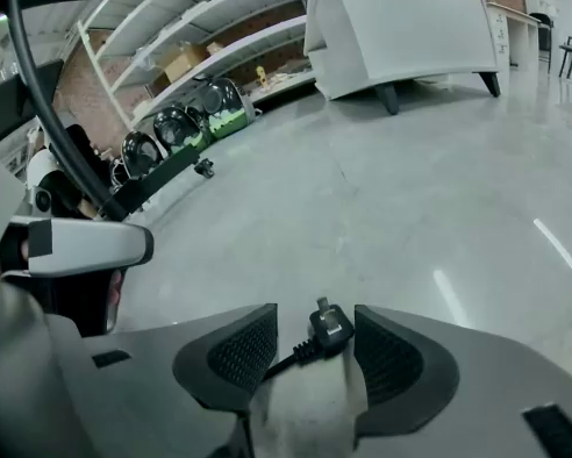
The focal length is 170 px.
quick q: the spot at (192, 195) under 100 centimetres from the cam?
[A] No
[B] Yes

[B]

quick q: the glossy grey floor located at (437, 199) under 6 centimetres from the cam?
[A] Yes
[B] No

[B]

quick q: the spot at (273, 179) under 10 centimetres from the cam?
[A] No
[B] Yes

[A]

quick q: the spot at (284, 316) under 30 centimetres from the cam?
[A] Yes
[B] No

[A]

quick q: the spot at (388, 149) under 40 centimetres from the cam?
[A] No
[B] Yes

[B]

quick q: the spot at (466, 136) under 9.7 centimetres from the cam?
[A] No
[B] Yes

[A]

